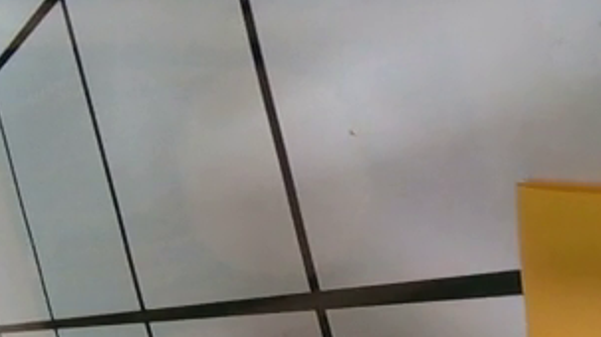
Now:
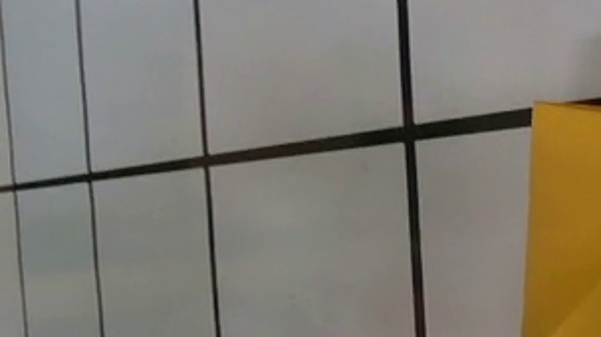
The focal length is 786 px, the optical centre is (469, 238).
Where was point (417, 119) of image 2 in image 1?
[322, 285]
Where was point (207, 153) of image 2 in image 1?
[143, 307]
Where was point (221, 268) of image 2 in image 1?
out of view
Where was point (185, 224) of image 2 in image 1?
out of view
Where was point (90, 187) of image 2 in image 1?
[55, 332]
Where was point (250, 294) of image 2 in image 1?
out of view
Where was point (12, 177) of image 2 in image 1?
out of view
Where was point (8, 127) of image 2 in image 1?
out of view
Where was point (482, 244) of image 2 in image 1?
out of view
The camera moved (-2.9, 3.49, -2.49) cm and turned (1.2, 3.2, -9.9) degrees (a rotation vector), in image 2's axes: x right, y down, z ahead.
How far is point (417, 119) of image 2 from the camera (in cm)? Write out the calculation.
In image 1: (322, 285)
Lens distortion: small
Corrected for the turn = (322, 285) rotated by (-1.2, -3.2, 9.9) degrees = (269, 272)
Parallax in y = 272 - 119 = 153 px
Pixels from centre = 272 - 238 = 34 px
Depth = (focal length · move down - pixels from centre · move ahead) / parallax = (786 · 3.49 - 34 · (-2.49)) / 153 = (2743.14 - (-84.66)) / 153 = 2827.8 / 153 = 18.5 cm
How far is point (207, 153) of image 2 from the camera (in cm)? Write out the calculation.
In image 1: (143, 307)
Lens distortion: small
Corrected for the turn = (143, 307) rotated by (-1.2, -3.2, 9.9) degrees = (81, 263)
Parallax in x = 81 - 207 = -126 px
Pixels from centre = 81 - 469 = -388 px
Depth = (focal length · move right - pixels from centre · move ahead) / parallax = (786 · (-2.9) - (-388) · (-2.49)) / (-126) = (-2279.4 - 966.12) / (-126) = -3245.52 / (-126) = 25.8 cm
